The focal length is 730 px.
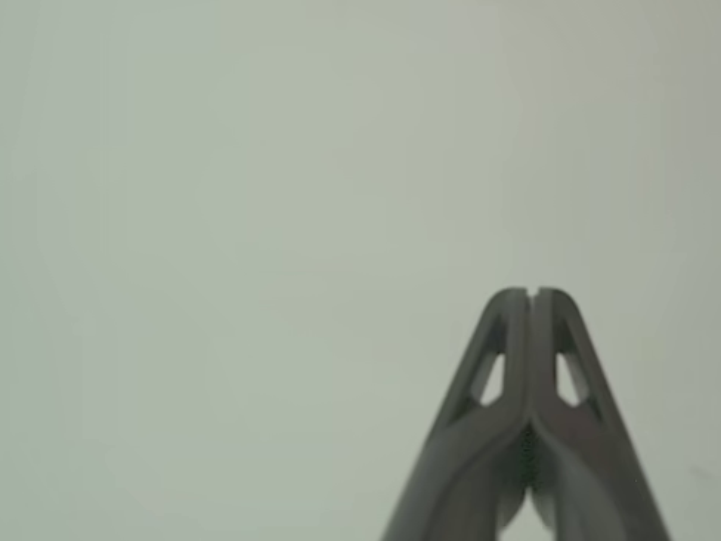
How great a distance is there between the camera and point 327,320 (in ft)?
2.525

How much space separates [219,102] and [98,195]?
152 millimetres

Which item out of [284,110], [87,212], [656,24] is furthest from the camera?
[87,212]

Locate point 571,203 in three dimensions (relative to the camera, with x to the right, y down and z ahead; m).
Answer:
(0.196, -0.064, 0.663)

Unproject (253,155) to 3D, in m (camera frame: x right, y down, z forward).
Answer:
(-0.093, -0.103, 0.694)

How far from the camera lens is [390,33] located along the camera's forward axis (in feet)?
2.025

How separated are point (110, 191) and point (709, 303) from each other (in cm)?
58.9

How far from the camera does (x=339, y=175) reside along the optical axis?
0.689 m

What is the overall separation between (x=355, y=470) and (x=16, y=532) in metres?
0.417

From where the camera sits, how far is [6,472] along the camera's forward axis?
3.036 ft

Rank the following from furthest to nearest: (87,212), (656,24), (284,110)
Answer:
1. (87,212)
2. (284,110)
3. (656,24)

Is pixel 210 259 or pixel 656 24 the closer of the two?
pixel 656 24

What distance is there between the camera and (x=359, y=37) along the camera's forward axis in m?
0.624

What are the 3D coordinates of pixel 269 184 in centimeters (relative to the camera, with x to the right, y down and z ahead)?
(-8.0, -8.0, 70.5)

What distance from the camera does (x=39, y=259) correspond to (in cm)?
78.0

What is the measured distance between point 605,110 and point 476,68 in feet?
0.392

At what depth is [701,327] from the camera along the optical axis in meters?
0.708

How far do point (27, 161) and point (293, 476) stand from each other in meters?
0.428

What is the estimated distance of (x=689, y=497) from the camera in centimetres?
82.3

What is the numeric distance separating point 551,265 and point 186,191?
0.347 m

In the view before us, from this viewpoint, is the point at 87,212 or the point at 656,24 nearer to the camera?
the point at 656,24

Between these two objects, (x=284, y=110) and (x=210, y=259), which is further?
(x=210, y=259)

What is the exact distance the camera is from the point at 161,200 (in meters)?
0.729
